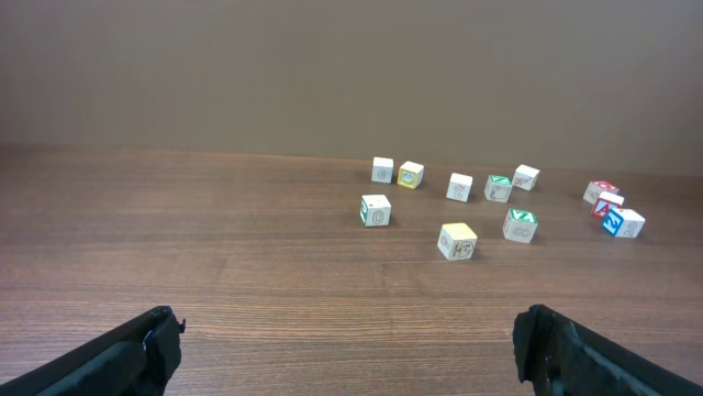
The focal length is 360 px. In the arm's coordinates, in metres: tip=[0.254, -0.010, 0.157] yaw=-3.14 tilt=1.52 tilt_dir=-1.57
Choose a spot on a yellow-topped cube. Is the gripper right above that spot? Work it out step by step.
Yellow-topped cube: pixel (458, 239)
Spot straight below the gripper: below the image
Offset right in the image ≈ 0.129 m
Offset up in the image ≈ 0.254 m
Image right, in the arm's axes = (cos(yaw), sin(yaw)) = (cos(-3.14), sin(-3.14)) = (-1.000, -0.002)
Image up, in the arm's axes = (-sin(yaw), cos(yaw)) = (0.002, -1.000)
Move = offset right × image right + offset up × image up = 0.129 × (-1.000, -0.002) + 0.254 × (0.002, -1.000) = (-0.128, -0.254) m
Goal = tip + move = (0.254, -0.010) + (-0.128, -0.254) = (0.126, -0.264) m
Distance to move = √((-0.128)² + (-0.254)²) = 0.284 m
Lined up (within 0.02 m)? 0.284 ≥ 0.02, so no
